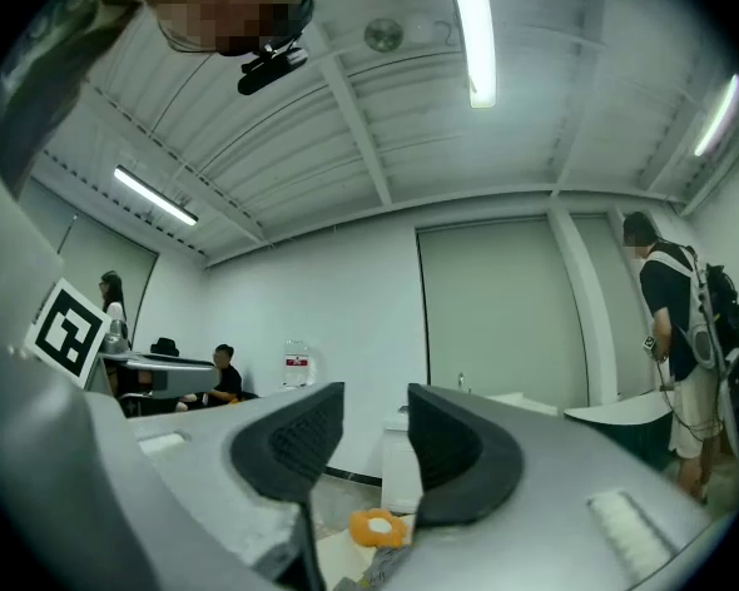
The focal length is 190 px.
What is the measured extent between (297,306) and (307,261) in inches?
21.62

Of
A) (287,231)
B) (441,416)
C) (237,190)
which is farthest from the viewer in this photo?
(287,231)

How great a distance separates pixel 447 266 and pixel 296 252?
178.4 centimetres

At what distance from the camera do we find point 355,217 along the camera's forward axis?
202.0 cm

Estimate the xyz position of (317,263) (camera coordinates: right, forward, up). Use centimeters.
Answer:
(-59.1, 209.8, 36.3)

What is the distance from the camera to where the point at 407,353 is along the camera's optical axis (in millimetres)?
1527

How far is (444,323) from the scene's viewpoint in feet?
5.319

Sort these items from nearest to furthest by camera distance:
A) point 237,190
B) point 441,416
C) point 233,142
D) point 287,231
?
1. point 441,416
2. point 233,142
3. point 237,190
4. point 287,231

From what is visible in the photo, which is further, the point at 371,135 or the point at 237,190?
the point at 237,190

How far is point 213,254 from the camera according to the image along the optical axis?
9.234 feet

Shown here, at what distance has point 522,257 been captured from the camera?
155.2 centimetres

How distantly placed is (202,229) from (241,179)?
132.7 cm

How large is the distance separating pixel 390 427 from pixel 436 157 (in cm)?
213.8

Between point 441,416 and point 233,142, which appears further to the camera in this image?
point 233,142

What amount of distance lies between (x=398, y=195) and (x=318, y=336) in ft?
5.444

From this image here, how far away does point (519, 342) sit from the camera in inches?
53.45

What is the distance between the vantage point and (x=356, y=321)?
174.5cm

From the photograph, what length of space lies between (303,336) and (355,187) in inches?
64.40

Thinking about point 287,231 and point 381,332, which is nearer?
point 381,332

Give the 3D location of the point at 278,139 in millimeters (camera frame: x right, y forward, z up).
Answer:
(-782, 1256, 1329)

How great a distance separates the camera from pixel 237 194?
1.767m

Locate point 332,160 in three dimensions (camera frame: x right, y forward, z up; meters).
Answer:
(-0.345, 1.511, 1.239)

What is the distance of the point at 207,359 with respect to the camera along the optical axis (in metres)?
2.300
